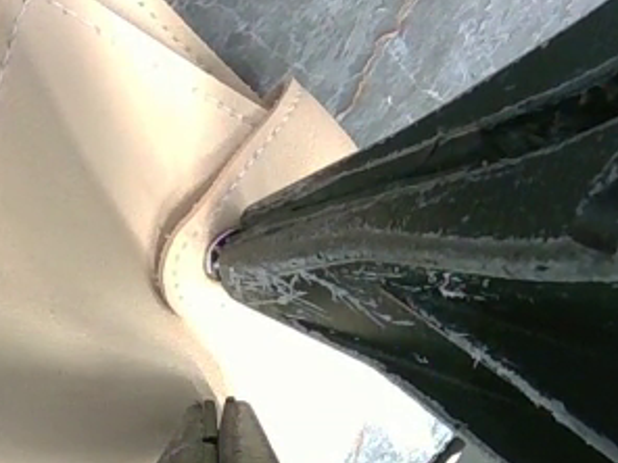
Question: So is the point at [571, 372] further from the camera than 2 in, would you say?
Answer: yes

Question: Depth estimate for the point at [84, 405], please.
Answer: Close to 5.0 in.

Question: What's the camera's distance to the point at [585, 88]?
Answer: Close to 3.3 in.

